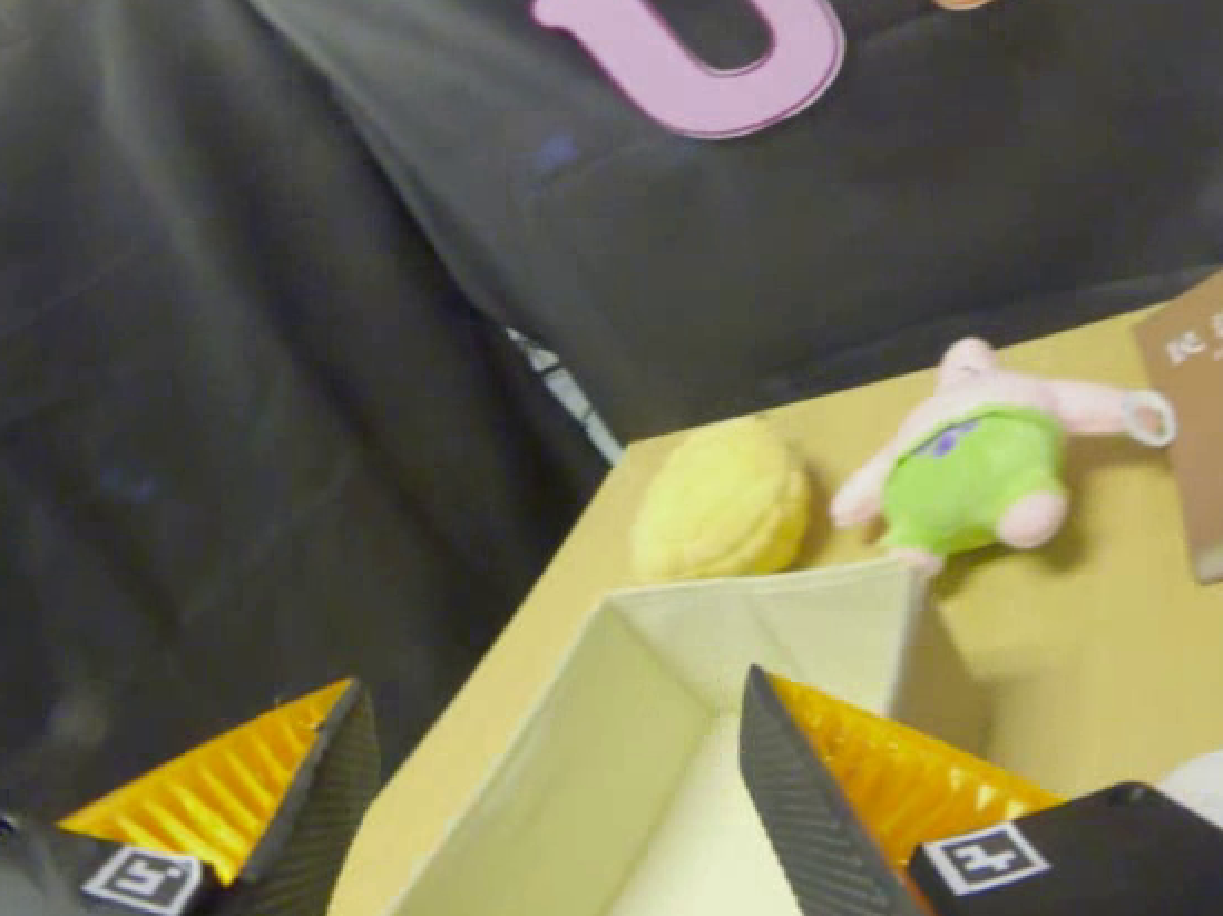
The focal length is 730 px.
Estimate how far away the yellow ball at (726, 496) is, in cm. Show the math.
Physical size ≈ 14.4 cm
Endpoints: (643, 504), (810, 490)
Size in pixels = sqrt((810 - 643)^2 + (504 - 490)^2) = 168 px
Distance from the camera = focal length * physical size / size in pixels = 730 * 14.4 / 168 = 62.6 cm
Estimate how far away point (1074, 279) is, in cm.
68.4
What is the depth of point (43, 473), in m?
0.611
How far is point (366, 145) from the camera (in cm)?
99.8
